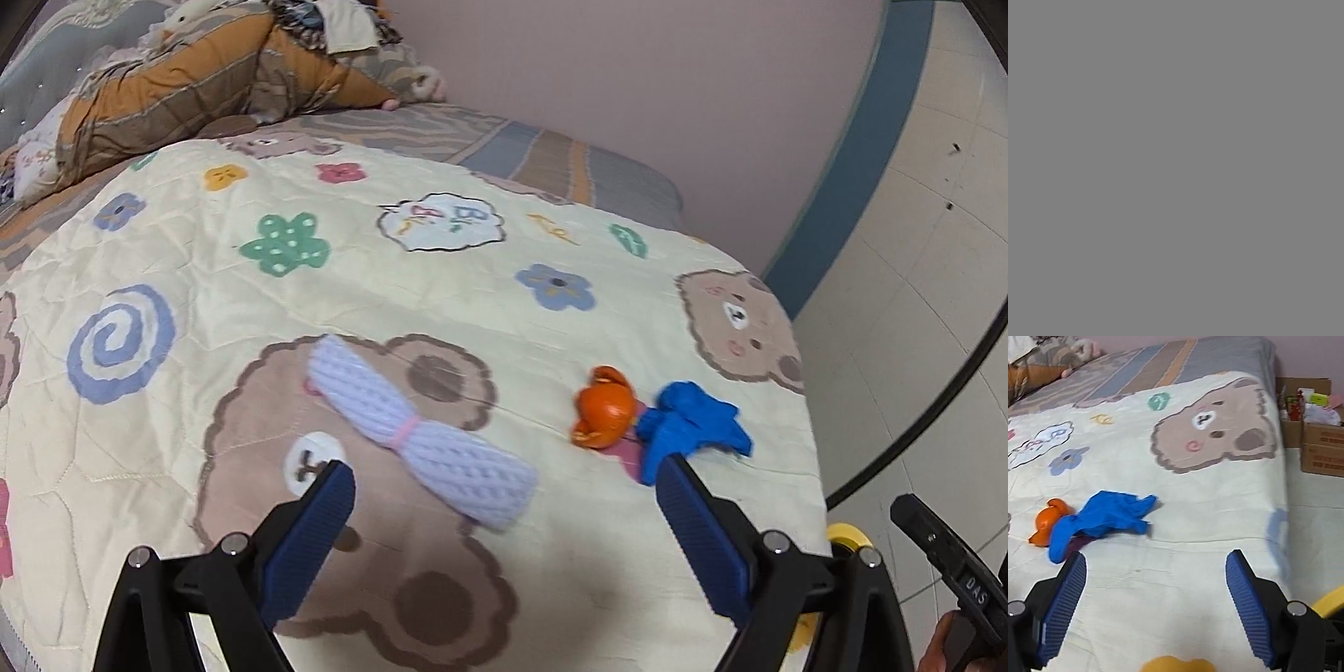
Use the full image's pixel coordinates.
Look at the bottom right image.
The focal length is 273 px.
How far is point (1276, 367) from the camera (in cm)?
139.0
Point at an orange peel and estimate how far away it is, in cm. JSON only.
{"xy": [1047, 525], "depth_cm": 30.8}
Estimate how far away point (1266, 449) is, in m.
0.307
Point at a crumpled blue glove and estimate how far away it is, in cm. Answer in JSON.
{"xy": [1101, 518], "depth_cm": 27.5}
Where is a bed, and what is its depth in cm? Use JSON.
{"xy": [1201, 507], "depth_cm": 29.3}
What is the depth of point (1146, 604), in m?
0.227
